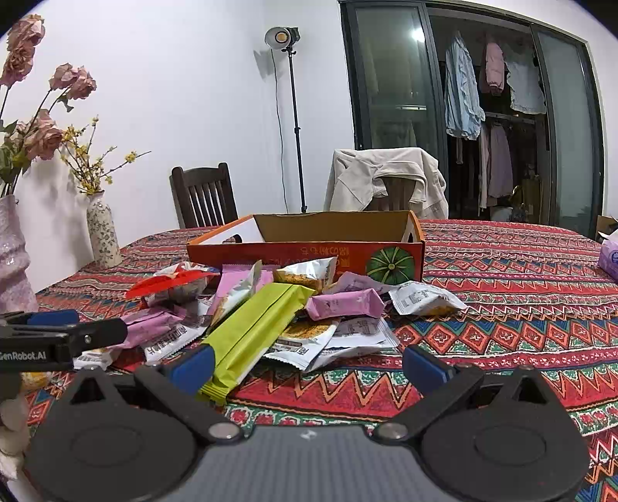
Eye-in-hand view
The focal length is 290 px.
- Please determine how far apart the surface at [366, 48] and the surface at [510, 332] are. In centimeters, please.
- around 226.4 centimeters
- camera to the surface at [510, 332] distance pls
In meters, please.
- around 0.237 meters
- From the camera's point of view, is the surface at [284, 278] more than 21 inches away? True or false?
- false
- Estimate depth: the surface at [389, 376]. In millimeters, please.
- around 209 millimeters
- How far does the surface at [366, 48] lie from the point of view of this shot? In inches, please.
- around 63.4 inches
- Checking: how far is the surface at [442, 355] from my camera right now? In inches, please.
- around 9.0 inches
